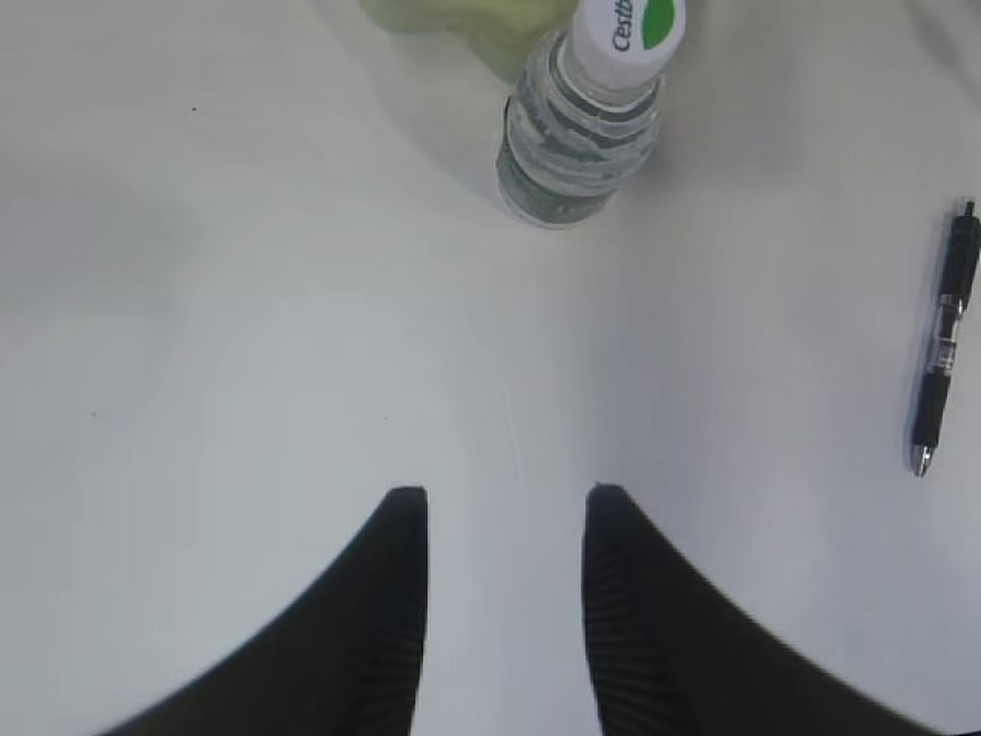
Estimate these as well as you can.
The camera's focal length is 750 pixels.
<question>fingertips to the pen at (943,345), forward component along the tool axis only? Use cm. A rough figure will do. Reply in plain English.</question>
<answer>In the pointing direction, the distance still to close between the jaws and the pen at (943,345) is 28 centimeters.</answer>
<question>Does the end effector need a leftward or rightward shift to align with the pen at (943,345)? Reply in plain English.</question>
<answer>Relative to my fingers, the pen at (943,345) is on my right.</answer>
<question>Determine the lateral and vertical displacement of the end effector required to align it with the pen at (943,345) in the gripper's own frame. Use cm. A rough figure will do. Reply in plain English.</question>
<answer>Aligning the claw with the pen at (943,345) in the gripper's frame takes 23 centimeters to the right and 7 centimeters down.</answer>
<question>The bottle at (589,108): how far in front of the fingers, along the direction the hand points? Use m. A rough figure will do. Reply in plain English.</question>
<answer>Along where the gripper points, the separation between its tips and the bottle at (589,108) is 0.17 meters.</answer>
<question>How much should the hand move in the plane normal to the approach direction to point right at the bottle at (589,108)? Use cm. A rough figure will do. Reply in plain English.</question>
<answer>The sideways and vertical offset from the gripper's axis to the bottle at (589,108) is 3 centimeters to the right and 6 centimeters up.</answer>
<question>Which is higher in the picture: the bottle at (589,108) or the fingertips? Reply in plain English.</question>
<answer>The bottle at (589,108) is higher in the picture.</answer>
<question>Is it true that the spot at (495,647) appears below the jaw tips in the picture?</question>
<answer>Yes.</answer>
